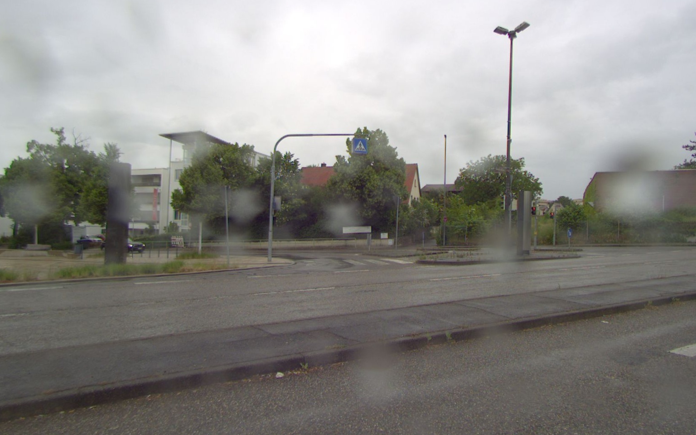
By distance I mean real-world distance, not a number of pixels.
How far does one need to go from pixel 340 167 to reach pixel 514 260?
27.7m

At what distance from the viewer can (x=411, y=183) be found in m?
64.9

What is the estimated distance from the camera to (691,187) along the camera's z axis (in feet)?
228

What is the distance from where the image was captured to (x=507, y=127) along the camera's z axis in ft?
68.7

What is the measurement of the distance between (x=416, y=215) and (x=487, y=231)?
35.1 ft

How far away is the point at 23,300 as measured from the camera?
766 centimetres

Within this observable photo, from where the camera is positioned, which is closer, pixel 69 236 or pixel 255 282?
pixel 255 282

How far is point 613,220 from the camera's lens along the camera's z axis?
134 feet

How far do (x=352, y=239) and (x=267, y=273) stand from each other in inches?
1321

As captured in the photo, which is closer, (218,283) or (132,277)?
(218,283)

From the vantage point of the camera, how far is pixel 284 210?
46.5 m

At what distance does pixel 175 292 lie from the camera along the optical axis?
8.77 metres

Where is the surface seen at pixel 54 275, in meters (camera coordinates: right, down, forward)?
(-7.53, 1.43, 11.09)

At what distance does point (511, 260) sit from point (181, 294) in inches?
511

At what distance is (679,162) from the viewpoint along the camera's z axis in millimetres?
79402

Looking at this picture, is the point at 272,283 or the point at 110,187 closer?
the point at 272,283

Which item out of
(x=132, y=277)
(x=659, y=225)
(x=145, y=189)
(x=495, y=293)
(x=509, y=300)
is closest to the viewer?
(x=509, y=300)

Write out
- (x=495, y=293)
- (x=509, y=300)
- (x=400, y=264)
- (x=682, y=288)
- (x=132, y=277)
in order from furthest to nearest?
(x=400, y=264) > (x=132, y=277) > (x=682, y=288) > (x=495, y=293) > (x=509, y=300)

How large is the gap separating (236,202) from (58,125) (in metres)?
27.9

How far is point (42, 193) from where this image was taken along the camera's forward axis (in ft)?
112

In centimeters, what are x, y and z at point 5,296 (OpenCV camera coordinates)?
(-661, 145, 829)

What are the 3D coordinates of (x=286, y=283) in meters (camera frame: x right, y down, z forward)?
(-1.46, 1.51, 10.47)

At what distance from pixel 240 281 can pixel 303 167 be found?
6158 cm
